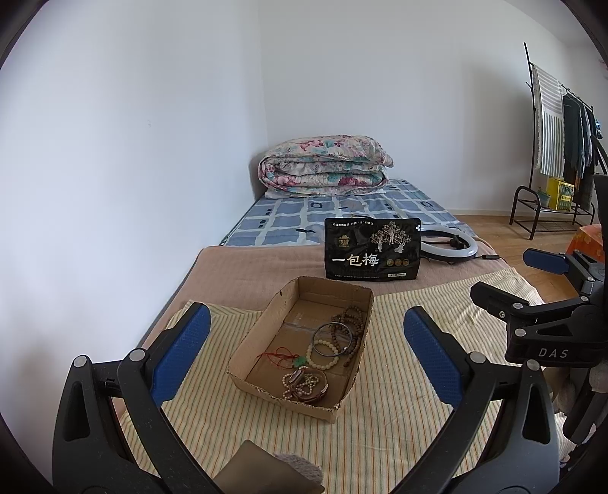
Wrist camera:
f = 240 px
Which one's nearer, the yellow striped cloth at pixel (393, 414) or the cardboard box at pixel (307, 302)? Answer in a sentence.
That would be the yellow striped cloth.
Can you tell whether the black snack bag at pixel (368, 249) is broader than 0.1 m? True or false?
True.
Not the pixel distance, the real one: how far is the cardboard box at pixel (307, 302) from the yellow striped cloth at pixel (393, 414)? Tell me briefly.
Somewhere around 0.29 m.
